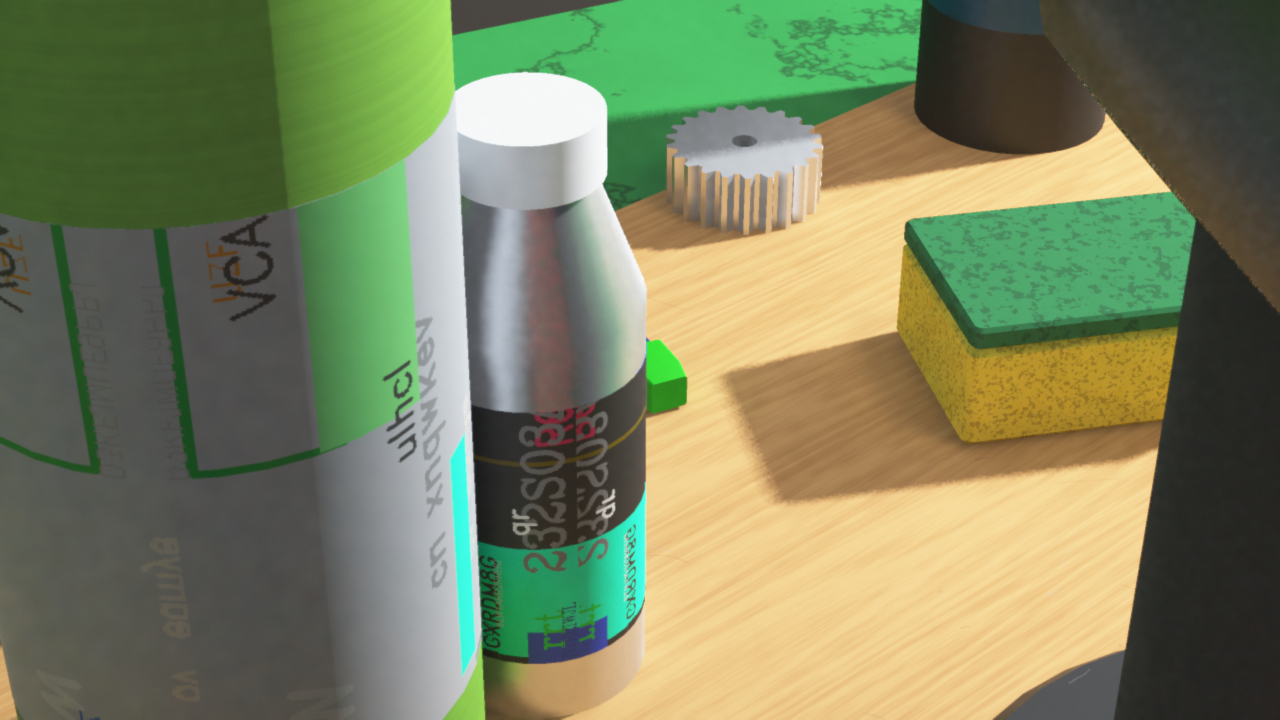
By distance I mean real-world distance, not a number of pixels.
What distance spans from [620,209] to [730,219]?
0.112 feet

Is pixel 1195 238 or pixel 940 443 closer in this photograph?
pixel 1195 238

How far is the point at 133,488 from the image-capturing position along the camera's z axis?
33.9cm

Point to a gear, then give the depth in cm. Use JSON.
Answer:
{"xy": [743, 169], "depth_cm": 61.6}

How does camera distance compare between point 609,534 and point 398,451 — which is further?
point 609,534

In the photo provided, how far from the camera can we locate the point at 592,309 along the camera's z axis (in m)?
0.406

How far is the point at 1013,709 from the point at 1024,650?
65 mm

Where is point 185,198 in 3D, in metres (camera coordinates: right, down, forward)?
(-0.065, -0.023, 0.311)

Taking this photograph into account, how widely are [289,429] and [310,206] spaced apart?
0.126 feet

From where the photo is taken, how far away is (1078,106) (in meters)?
0.660

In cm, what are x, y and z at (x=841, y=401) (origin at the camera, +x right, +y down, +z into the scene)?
(5.1, 1.1, 55.2)

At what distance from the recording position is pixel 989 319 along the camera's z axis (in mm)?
520

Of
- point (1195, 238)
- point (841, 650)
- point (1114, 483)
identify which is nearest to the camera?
point (1195, 238)

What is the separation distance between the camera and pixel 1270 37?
10.06 inches

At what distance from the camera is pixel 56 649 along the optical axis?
0.366 meters

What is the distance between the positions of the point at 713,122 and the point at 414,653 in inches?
11.59

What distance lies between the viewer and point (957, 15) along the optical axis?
2.128ft

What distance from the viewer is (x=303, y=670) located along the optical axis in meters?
0.364
